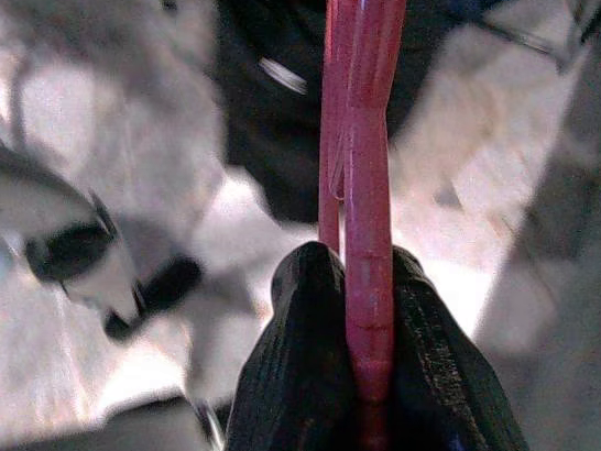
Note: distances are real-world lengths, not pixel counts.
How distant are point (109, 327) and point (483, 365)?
741mm

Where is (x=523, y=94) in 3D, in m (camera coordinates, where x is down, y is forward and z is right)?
(-0.253, 0.839, 0.428)

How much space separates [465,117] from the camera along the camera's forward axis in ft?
2.72

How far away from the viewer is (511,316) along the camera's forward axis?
2.326 ft

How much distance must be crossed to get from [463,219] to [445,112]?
0.706ft

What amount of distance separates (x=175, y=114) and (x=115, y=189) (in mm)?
181

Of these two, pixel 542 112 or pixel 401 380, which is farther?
pixel 542 112

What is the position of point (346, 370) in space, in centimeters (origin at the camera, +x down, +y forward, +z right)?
(2.0, 6.0, 0.6)

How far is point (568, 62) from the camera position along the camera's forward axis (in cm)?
85.6

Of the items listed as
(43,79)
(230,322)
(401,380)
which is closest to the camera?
(401,380)

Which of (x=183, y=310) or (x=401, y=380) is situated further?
(x=183, y=310)

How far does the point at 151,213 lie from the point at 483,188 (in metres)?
0.59

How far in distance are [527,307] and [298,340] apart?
2.497 ft

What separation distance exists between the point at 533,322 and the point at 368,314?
29.72 inches

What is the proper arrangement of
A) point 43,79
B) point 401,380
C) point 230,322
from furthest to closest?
point 43,79 > point 230,322 > point 401,380

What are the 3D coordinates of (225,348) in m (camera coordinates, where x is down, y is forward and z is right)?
(0.194, 0.704, -0.119)

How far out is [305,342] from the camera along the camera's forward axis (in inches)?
2.41

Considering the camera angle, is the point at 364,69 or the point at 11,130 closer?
the point at 364,69

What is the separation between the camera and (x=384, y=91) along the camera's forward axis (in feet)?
0.23

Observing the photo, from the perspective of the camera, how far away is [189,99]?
867mm

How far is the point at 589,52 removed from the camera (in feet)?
2.83

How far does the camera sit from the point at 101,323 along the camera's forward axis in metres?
0.73

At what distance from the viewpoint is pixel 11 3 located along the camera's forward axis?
3.196ft
